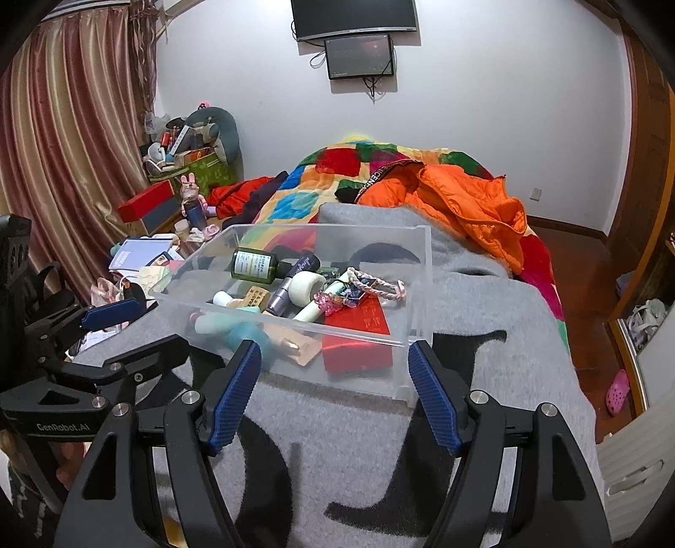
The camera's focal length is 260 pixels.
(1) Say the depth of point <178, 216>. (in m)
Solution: 1.18 m
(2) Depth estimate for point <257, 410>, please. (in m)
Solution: 0.19 m
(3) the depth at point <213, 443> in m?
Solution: 0.06 m
